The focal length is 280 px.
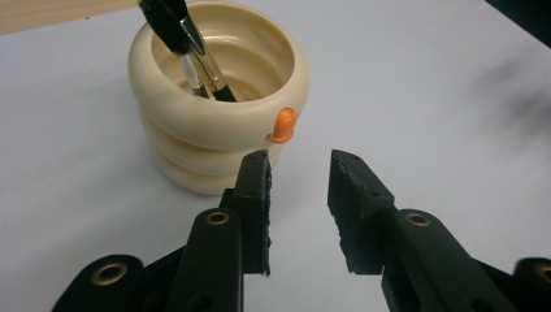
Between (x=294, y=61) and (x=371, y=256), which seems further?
(x=294, y=61)

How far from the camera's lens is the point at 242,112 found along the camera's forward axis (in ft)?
0.46

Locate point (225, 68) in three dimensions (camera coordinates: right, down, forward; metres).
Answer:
(-0.037, -0.065, 0.210)

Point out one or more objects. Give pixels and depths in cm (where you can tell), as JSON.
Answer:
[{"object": "brushes", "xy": [185, 47]}, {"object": "holder", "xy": [215, 111], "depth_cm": 13.7}]

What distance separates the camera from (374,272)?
78 millimetres

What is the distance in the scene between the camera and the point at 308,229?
0.22 meters

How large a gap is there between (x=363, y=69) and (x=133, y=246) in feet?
0.96

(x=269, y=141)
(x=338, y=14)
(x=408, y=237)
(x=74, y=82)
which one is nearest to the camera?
(x=408, y=237)

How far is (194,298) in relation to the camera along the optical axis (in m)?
0.05

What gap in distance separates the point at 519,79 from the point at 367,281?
390 millimetres

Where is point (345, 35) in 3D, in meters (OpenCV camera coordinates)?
(0.088, -0.152, 0.355)

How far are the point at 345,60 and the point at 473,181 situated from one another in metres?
0.19

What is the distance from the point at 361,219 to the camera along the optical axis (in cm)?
7.5

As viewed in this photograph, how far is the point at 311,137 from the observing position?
0.875 feet

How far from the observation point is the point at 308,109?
0.28m

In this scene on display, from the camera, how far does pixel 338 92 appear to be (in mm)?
303

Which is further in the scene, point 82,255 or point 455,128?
point 455,128

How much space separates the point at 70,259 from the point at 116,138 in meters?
0.09
